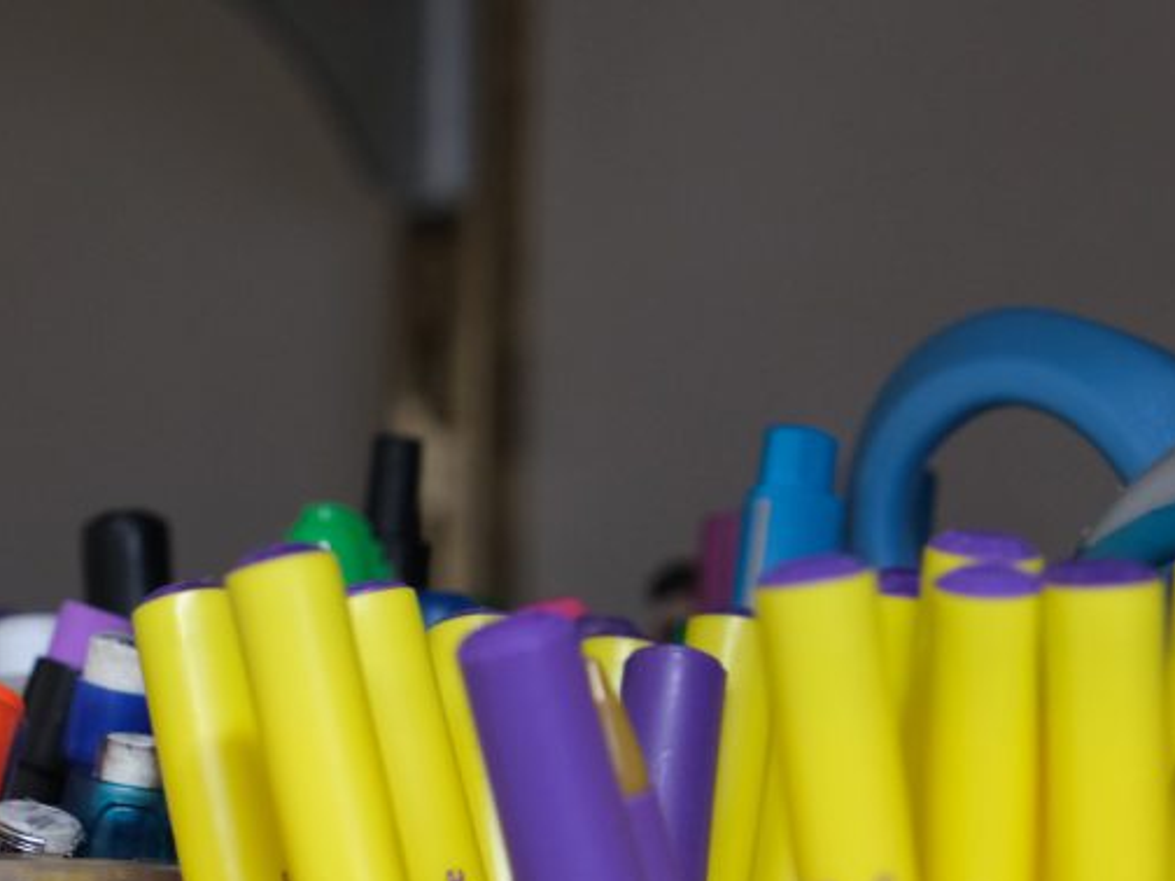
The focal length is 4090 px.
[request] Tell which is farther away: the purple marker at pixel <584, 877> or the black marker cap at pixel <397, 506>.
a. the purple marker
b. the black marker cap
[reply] b
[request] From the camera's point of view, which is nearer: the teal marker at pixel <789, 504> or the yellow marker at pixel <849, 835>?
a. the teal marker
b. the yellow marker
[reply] b
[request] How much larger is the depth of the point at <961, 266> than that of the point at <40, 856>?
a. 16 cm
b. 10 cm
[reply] a
